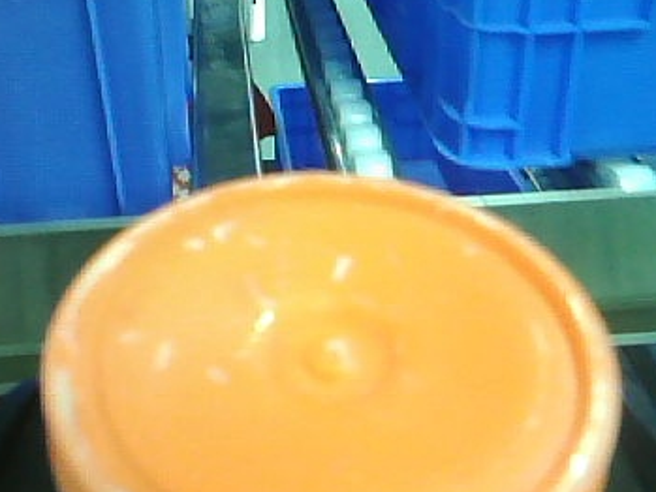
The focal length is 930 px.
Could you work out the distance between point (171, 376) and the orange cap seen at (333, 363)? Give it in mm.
14 millimetres
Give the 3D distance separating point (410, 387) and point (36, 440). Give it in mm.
44 millimetres
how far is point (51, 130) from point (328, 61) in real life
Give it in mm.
263 millimetres
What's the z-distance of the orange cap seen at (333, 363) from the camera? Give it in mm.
83 millimetres
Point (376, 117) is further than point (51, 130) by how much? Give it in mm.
150 millimetres
